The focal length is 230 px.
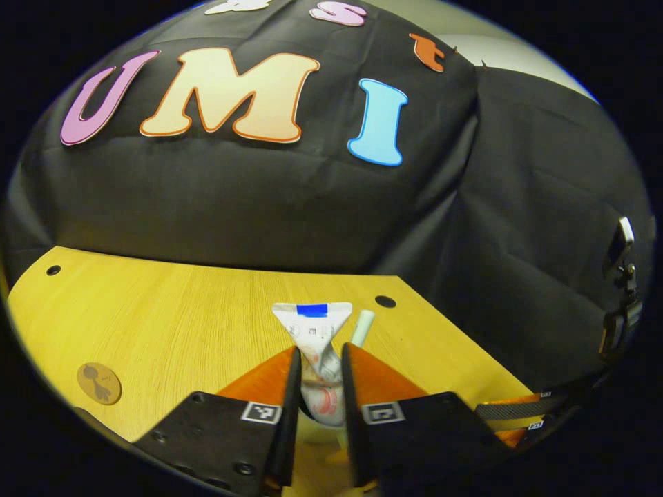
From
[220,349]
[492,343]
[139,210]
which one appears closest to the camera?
[220,349]

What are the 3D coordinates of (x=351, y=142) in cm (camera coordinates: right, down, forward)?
(5.0, -29.7, 48.7)

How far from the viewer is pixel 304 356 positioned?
129 mm

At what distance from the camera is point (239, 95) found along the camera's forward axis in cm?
33.4

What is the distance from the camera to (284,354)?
0.125 m

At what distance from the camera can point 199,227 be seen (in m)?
0.442

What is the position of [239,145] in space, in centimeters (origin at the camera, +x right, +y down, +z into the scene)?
(-19.2, -25.0, 39.3)

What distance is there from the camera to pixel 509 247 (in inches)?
21.13

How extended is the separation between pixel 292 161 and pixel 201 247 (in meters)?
0.314

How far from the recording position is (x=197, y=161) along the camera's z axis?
0.371m

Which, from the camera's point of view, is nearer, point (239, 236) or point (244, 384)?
point (244, 384)

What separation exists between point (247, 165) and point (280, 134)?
105mm

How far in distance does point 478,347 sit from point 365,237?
1.511 ft

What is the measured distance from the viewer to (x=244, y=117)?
36.6 cm

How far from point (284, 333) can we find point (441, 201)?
68.8cm

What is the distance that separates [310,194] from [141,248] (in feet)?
1.501

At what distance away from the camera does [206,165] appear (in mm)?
384

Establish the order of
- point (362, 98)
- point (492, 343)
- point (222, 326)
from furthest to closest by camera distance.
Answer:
1. point (492, 343)
2. point (362, 98)
3. point (222, 326)

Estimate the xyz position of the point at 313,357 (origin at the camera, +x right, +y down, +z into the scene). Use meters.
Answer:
(-0.011, 0.079, 0.125)

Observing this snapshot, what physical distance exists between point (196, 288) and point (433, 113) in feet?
2.803

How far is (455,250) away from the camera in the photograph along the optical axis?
0.719m

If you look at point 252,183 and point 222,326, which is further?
point 252,183

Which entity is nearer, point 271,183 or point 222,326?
point 222,326
